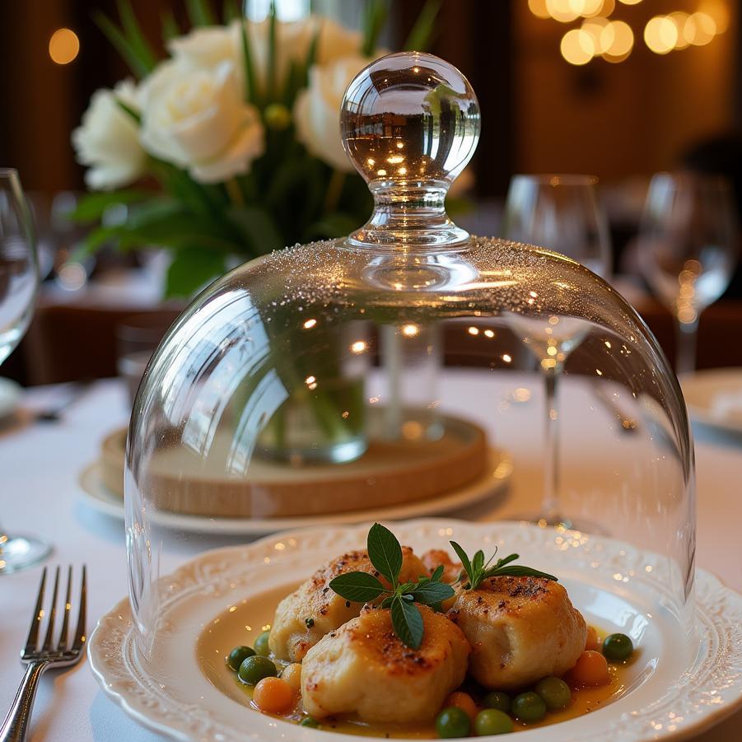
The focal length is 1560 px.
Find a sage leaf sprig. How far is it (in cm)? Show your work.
Position in the image: (394, 590)
Endpoints: (366, 551), (422, 620)
Size in the image = √((422 - 366)² + (620 - 551)²) = 89 px
Physical size ≈ 3.4 cm
Distance from the camera = focal length · physical size / size in the image = 1560 · 3.4 / 89 = 59.6 cm
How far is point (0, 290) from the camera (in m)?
0.82
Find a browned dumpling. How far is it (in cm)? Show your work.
Position in the image: (383, 669)
Endpoints: (302, 682), (467, 657)
Size in the image = √((467 - 302)² + (682 - 657)²) = 167 px
Physical size ≈ 6.1 cm
Distance from the camera = focal length · physical size / size in the image = 1560 · 6.1 / 167 = 57.0 cm
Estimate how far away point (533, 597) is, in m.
0.60
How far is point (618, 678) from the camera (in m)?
0.62
